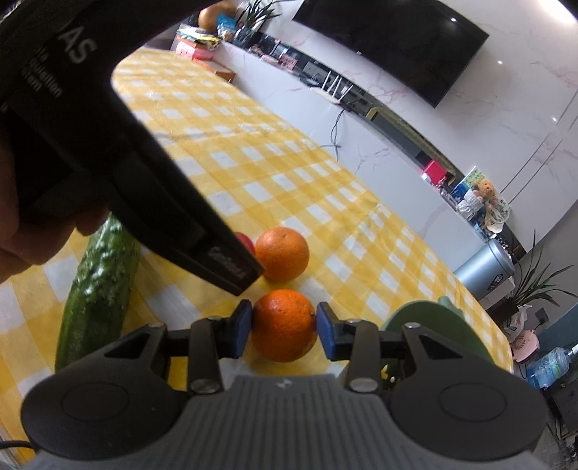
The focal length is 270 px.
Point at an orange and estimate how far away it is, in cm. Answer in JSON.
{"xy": [284, 333], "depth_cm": 13.2}
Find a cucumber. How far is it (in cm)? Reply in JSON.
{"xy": [97, 302], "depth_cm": 11.2}
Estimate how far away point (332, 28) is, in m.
1.418
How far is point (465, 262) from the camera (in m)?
1.353
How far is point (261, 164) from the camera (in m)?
0.360
